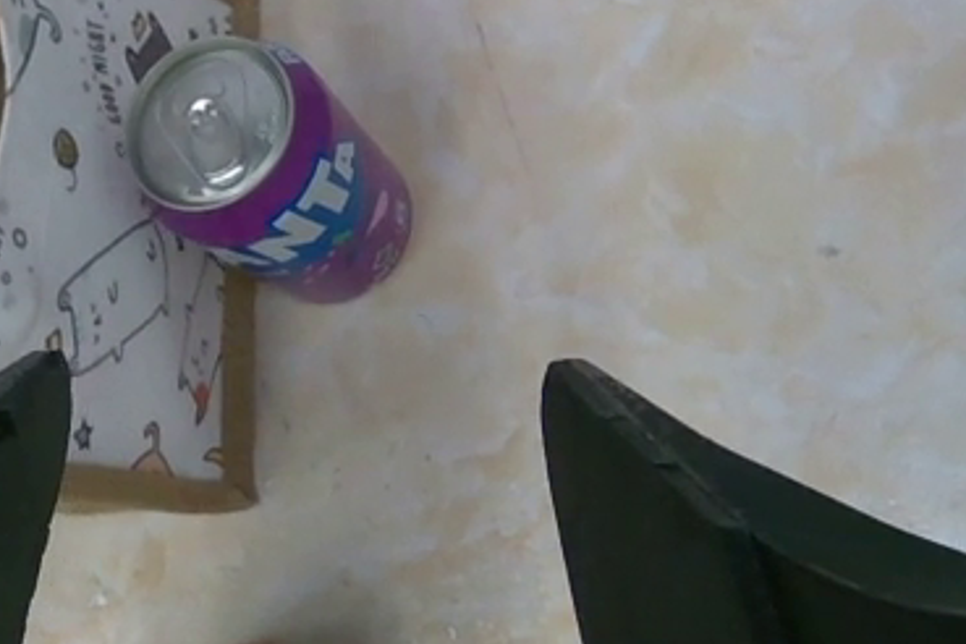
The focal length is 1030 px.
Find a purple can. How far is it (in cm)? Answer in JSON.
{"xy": [284, 195], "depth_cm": 29.3}
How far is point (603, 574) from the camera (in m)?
0.116
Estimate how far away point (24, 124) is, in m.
0.276
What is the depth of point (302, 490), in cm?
37.8
